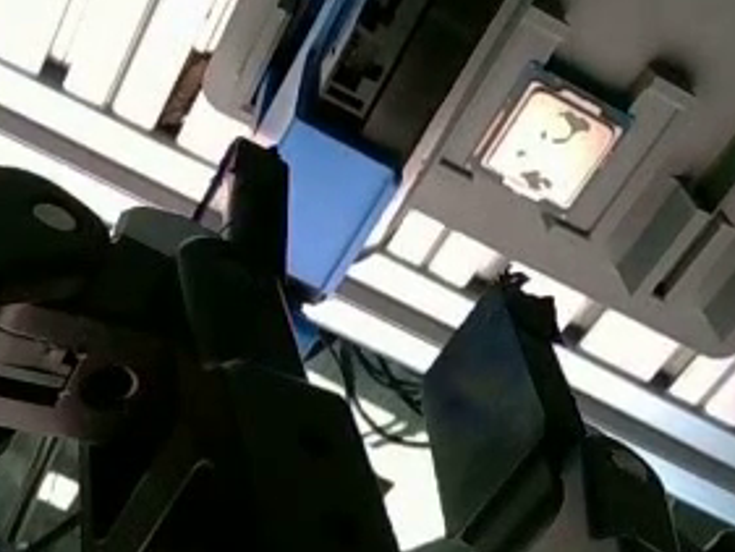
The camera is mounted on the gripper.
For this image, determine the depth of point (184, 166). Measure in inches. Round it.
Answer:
14
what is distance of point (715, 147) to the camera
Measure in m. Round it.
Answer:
0.34
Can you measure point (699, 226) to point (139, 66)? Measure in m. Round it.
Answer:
0.18
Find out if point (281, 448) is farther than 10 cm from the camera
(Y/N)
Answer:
N
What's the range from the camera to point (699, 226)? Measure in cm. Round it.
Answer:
32
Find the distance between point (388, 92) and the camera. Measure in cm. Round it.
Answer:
17
